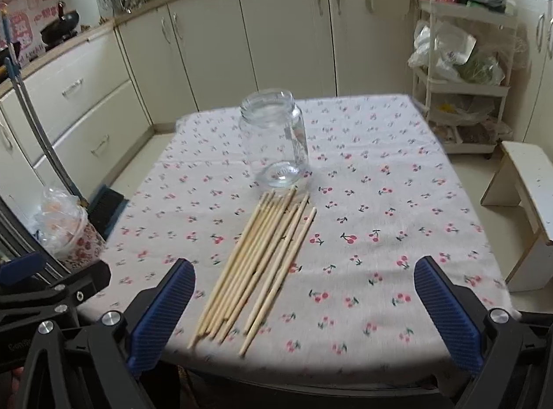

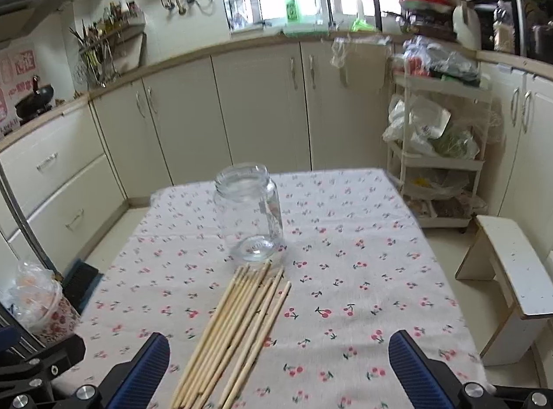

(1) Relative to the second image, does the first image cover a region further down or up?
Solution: down
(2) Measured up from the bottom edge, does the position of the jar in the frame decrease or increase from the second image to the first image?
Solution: increase
